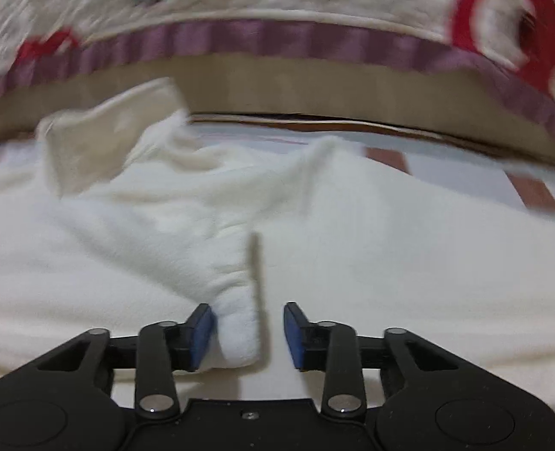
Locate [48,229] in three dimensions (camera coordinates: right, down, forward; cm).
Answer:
(-19.4, 0.2, 21.8)

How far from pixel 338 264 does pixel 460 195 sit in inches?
5.97

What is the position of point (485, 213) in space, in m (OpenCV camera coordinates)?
(0.185, -0.012, 0.236)

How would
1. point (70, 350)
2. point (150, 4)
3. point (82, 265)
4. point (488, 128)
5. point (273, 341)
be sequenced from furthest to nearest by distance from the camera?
point (488, 128)
point (150, 4)
point (82, 265)
point (273, 341)
point (70, 350)

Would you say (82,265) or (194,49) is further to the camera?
(194,49)

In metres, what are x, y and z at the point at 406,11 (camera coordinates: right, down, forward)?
(0.150, -0.239, 0.273)

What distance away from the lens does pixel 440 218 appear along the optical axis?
22.8cm

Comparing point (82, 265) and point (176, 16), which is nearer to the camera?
point (82, 265)

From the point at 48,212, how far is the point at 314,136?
0.292 m

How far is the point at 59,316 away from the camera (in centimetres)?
16.4

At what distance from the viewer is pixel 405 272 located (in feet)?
0.618

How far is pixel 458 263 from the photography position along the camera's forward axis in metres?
0.197

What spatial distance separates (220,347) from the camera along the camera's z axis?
0.134m

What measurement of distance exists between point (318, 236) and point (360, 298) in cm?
5.4

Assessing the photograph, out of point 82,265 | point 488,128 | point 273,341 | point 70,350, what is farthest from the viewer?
point 488,128

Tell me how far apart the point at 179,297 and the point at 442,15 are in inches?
14.99

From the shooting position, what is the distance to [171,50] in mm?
343

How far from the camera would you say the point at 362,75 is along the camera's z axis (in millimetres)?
343

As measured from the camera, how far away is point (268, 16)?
0.305 m

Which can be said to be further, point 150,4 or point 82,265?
point 150,4

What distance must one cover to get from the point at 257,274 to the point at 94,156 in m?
0.194

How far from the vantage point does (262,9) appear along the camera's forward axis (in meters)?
0.301

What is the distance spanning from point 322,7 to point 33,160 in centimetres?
44.7
